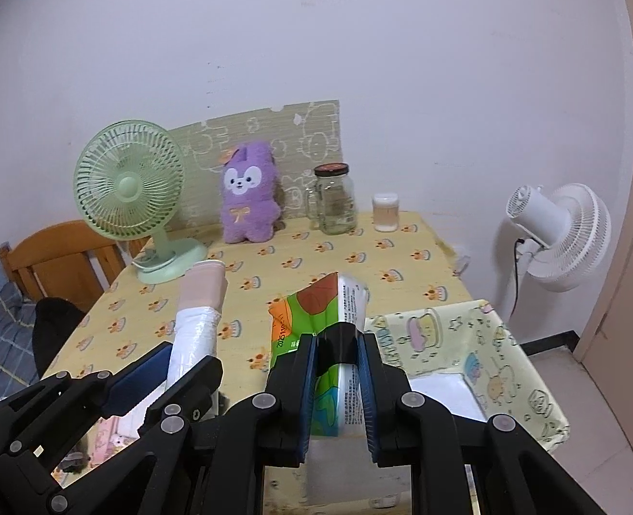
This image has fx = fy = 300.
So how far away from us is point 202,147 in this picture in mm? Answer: 662 mm
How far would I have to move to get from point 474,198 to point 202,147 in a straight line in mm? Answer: 710 mm
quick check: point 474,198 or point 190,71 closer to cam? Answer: point 190,71
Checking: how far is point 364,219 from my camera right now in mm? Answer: 692 mm
